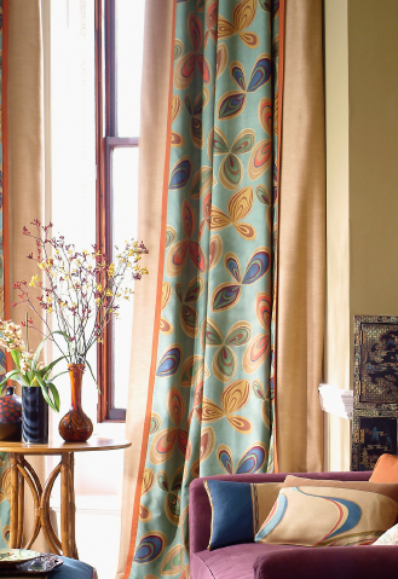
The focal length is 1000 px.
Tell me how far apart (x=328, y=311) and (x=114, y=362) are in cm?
166

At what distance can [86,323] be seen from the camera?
214 inches

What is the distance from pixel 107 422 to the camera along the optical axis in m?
6.02

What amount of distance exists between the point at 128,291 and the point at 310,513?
5.45 feet

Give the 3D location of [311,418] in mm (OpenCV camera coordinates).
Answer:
(555, 638, 4886)

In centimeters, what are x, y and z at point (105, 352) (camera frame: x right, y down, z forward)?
(-55, 38, 595)

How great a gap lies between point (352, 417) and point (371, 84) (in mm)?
1476

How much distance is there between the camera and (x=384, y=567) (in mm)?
2604

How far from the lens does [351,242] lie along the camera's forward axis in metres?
4.37

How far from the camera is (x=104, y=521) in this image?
579 cm

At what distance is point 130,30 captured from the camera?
607 cm

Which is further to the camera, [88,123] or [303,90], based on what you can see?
[88,123]

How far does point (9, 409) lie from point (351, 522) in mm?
1879

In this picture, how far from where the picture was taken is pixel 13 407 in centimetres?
460

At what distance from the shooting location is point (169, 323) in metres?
5.01

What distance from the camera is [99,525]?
5755mm

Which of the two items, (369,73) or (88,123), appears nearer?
(369,73)

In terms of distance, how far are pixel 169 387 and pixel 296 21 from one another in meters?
1.91

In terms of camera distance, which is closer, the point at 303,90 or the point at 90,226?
the point at 303,90

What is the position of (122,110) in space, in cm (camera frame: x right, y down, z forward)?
(-45, -106, 600)

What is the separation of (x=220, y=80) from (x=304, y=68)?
1.37ft
